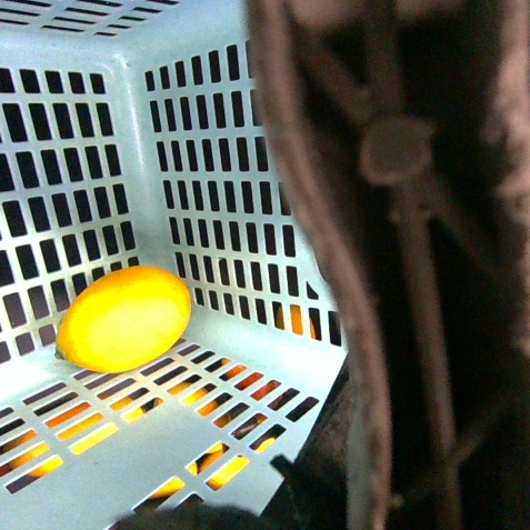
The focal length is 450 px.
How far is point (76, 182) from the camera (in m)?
0.286
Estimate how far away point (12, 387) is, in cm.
27.2
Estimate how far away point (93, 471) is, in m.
0.224
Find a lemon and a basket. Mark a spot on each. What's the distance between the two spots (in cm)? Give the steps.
Lemon: pixel (130, 316), depth ~ 28.7 cm
Basket: pixel (123, 157), depth ~ 30.9 cm
Offset across the image ~ 11.0 cm
Depth offset = 30.9 - 28.7 = 2.2 cm
Total distance = sqrt(offset across the image**2 + depth offset**2) = sqrt(11.0**2 + 2.2**2) = 11.2 cm
